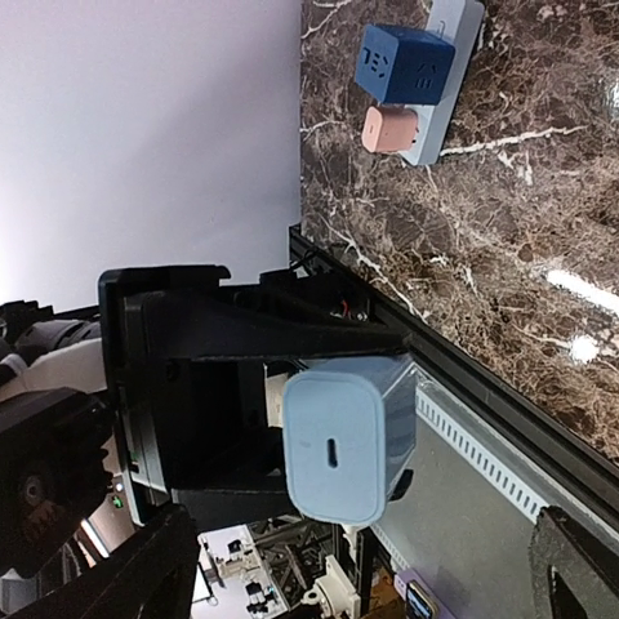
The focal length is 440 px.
**When adding a border on one side to centre the blue cube at <404, 65>, which side is left without a border, right or left? Return JSON.**
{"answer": "left"}

**Which side, right or left, should the arm veer to avoid clipping the blue cube at <404, 65>? Return JSON.**
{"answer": "left"}

